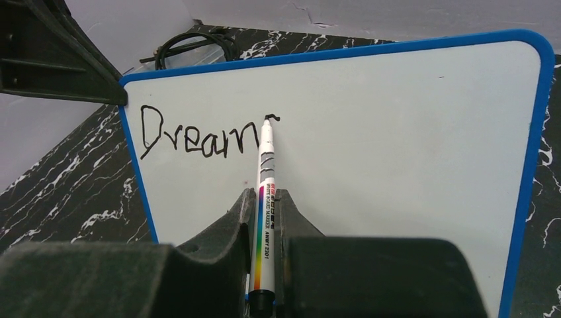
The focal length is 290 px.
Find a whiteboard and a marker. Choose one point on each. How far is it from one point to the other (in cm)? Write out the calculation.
Whiteboard: at (407, 128), depth ≈ 18.1 cm
Marker: at (258, 304), depth ≈ 9.2 cm
Offset in the image plane ≈ 11.0 cm
Depth offset = 18.1 − 9.2 = 8.9 cm
Distance = √(offset in the image plane² + depth offset²) = √(11.0² + 8.9²) = 14.1 cm
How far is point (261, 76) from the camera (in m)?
0.199
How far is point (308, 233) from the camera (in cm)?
8.5
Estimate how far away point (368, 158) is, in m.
0.194
